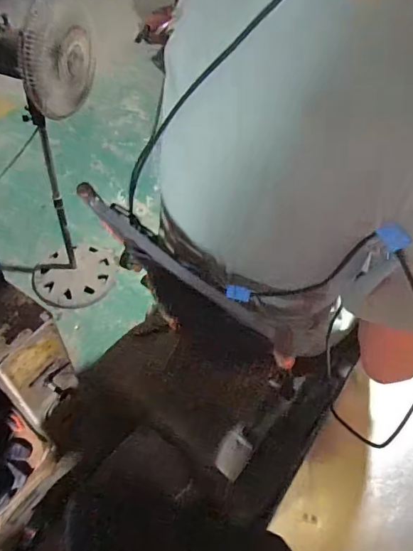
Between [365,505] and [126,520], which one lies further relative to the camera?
[126,520]

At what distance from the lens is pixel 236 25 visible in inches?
18.87

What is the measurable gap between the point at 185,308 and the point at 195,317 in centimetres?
3.5

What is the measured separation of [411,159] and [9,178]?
5.152 ft

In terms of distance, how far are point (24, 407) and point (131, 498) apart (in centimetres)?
54.7

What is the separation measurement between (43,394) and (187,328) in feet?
1.797

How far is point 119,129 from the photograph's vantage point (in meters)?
2.236

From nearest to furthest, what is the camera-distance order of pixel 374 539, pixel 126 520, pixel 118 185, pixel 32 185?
pixel 374 539 < pixel 126 520 < pixel 32 185 < pixel 118 185

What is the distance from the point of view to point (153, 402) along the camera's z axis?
1.135 meters

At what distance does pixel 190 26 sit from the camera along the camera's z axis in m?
0.527

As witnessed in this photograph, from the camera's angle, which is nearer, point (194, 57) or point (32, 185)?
point (194, 57)

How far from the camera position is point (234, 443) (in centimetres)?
108.5

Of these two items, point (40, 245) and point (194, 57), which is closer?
point (194, 57)

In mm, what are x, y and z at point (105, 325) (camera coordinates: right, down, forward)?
(-358, 180, 1555)

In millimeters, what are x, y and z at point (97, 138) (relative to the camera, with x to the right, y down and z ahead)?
(-518, -645, 2081)

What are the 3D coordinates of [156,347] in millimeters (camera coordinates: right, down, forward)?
(-138, 196, 1193)

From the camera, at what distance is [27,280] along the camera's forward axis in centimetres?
154.5

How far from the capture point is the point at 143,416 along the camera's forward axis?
1.123m

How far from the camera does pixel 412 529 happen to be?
2.010ft

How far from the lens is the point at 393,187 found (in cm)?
48.6

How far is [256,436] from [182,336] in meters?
0.314

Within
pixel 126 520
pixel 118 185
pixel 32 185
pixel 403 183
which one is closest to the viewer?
pixel 403 183

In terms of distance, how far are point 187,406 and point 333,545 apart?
590mm
